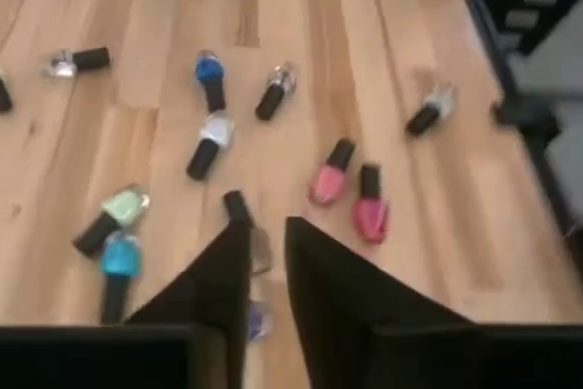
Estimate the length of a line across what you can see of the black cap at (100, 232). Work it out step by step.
Real size ≈ 3.1 cm
Edges: (82, 252), (114, 218)
Size in the image = √((114 − 82)² + (252 − 218)²) = 47 px
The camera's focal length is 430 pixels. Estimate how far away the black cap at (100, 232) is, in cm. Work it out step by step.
Distance from the camera = focal length × real size / size in the image = 430 × 3.1 / 47 = 28.4 cm
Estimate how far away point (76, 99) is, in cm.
38.8
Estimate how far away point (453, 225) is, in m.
0.34
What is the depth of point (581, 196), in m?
0.37
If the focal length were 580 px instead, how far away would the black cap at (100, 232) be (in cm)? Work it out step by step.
Distance from the camera = focal length × real size / size in the image = 580 × 3.1 / 47 = 38.3 cm
